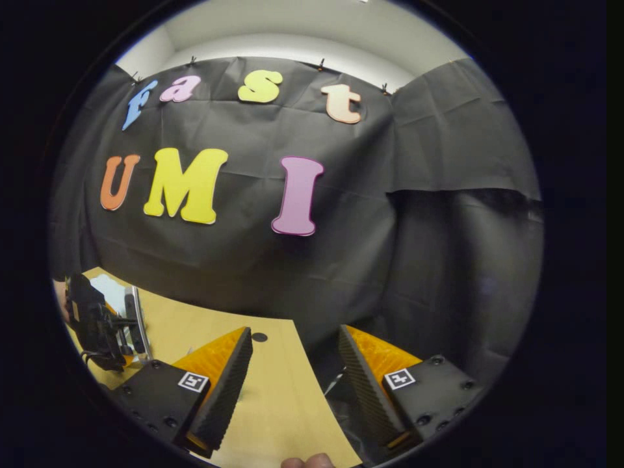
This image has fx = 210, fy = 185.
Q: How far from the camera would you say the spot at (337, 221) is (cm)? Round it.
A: It's roughly 85 cm from the lens.
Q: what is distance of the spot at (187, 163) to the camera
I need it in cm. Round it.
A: I'd say 71 cm.
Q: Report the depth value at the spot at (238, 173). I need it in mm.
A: About 756 mm.
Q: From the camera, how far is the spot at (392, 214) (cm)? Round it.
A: The spot at (392, 214) sits about 93 cm away.
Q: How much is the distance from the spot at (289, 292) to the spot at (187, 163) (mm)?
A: I'd say 724 mm.
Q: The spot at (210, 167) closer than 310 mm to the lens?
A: Nope.
